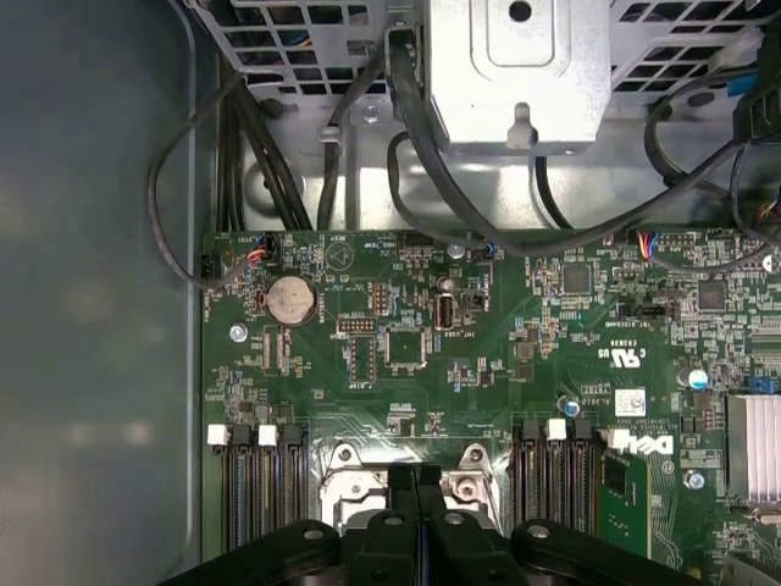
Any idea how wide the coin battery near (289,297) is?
2.0cm
